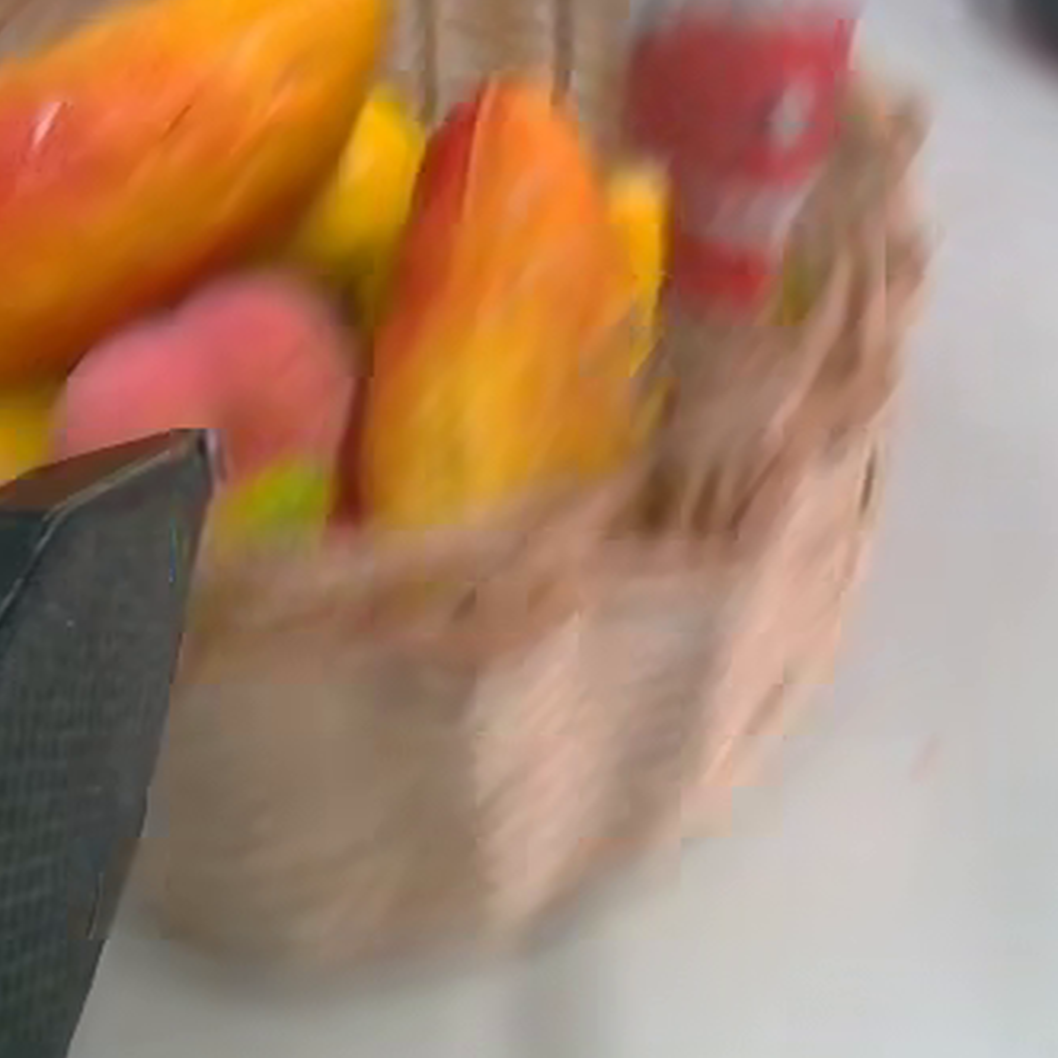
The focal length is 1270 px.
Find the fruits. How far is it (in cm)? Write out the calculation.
Pixel: (132, 155)
Opposite edges: (48, 41), (192, 283)
Size in the image = √((192 − 48)² + (283 − 41)²) = 282 px
Actual size ≈ 4.7 cm
Distance from the camera = focal length × actual size ÷ size in the image = 1270 × 4.7 ÷ 282 = 21.2 cm
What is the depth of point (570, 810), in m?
0.187
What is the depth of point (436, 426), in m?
0.182
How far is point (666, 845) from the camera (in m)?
0.219
